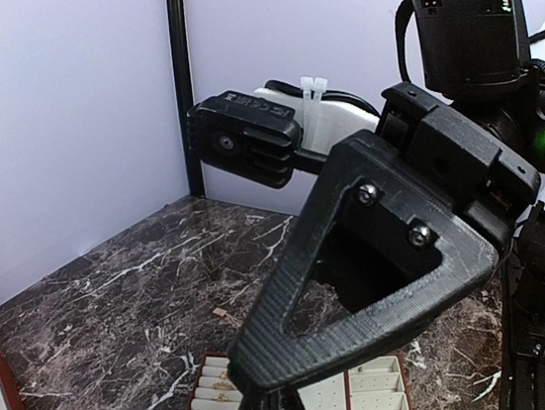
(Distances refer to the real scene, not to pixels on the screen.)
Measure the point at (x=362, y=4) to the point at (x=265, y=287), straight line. approx 60.6 centimeters
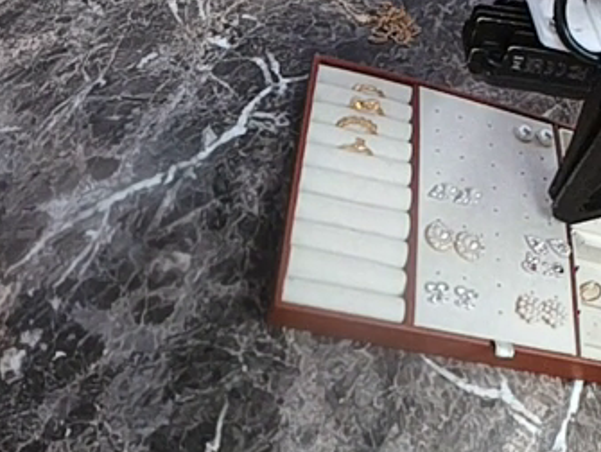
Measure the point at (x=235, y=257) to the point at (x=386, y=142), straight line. approx 9.9 centimeters
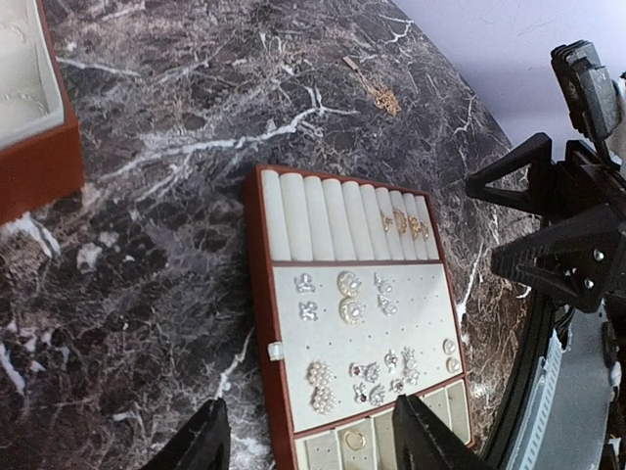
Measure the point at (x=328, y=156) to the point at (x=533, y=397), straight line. approx 35.6 centimeters
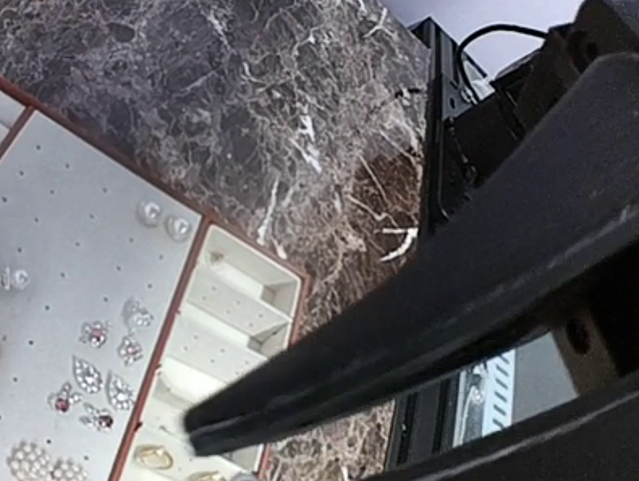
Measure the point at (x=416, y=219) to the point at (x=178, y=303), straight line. approx 23.2 centimeters
